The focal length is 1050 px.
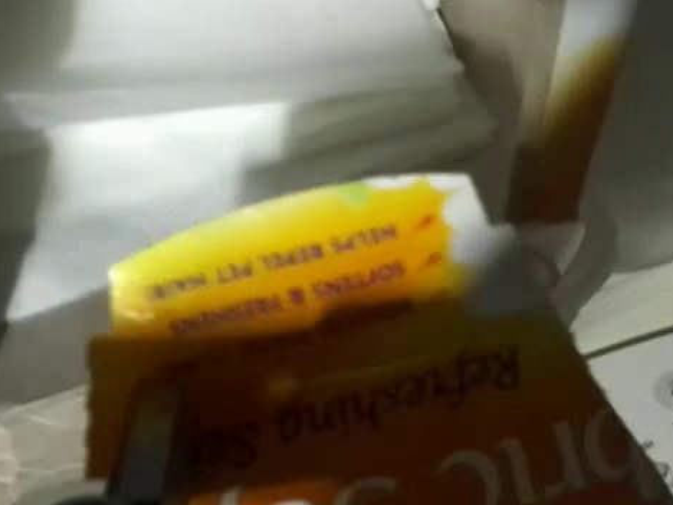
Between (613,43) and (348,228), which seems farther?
(613,43)

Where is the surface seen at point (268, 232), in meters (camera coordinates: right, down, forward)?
(-0.011, -0.003, 0.170)

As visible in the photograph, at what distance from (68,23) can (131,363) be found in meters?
0.143

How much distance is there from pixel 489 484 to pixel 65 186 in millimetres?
168

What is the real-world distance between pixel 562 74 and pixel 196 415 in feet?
0.355

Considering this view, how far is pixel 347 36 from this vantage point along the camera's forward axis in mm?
318

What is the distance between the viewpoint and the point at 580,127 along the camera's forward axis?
0.234 meters

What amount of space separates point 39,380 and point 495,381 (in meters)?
0.120

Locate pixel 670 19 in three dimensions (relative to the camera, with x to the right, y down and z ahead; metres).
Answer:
(0.126, -0.088, 0.410)

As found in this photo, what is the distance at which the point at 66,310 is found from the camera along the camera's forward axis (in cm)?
26.4

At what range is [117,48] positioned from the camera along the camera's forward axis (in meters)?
0.286

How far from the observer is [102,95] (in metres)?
0.288

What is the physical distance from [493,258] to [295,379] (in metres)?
0.039

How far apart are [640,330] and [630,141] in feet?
0.376

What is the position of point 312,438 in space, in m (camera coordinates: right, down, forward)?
(-0.004, 0.028, 0.159)

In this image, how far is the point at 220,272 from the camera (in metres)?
0.168

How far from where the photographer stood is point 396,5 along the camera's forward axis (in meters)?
0.319

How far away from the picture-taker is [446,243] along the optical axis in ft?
0.570

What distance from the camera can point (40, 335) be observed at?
10.01 inches

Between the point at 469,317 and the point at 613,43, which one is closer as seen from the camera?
the point at 469,317
